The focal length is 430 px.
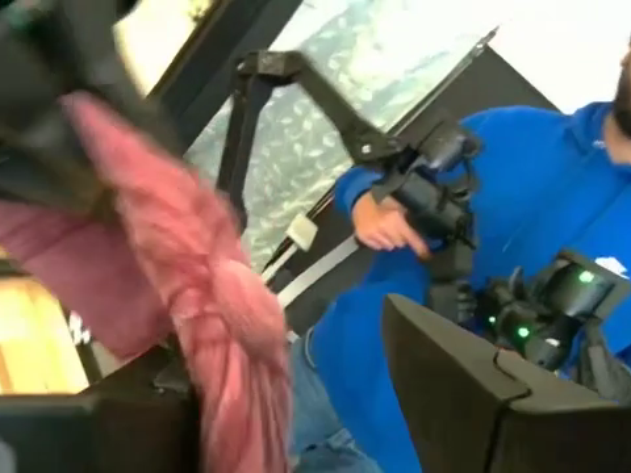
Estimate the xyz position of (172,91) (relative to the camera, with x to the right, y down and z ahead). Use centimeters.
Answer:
(-15.0, -15.3, 43.7)

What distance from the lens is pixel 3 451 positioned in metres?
0.03

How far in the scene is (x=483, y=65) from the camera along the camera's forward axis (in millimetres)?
2002

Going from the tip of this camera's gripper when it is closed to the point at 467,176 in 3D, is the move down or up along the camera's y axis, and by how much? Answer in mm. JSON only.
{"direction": "up", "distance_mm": 109}

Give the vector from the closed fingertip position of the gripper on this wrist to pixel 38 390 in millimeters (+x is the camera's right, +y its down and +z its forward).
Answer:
(-313, 153, 341)

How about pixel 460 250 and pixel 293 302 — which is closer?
pixel 460 250

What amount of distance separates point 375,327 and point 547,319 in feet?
1.03

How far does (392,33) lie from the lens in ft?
6.97

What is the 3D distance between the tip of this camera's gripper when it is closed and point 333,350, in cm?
74.2

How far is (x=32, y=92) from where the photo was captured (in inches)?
4.26

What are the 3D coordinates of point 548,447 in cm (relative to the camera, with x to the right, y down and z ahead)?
(2.9, 2.6, 5.4)

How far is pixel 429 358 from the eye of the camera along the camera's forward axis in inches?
3.28

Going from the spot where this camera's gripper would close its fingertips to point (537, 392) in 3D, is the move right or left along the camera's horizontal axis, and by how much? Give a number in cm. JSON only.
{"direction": "right", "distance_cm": 3.0}

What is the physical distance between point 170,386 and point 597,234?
0.72 m

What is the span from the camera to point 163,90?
0.44 meters

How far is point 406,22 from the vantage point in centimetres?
210.1

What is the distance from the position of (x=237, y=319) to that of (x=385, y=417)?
0.74 meters

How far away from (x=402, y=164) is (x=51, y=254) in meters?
0.54

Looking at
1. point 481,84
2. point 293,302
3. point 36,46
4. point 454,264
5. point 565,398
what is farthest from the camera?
point 481,84

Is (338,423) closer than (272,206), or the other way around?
(338,423)

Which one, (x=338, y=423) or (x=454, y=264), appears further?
(x=338, y=423)

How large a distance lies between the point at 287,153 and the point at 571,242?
1934 millimetres

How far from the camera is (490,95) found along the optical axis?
2.00m

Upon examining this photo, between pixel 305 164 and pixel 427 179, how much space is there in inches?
71.46

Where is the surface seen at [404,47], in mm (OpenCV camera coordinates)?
(428, -920, 2112)

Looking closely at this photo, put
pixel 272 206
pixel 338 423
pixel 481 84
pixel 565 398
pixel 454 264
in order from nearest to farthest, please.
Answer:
pixel 565 398, pixel 454 264, pixel 338 423, pixel 481 84, pixel 272 206

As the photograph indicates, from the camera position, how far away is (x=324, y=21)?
2.23 m
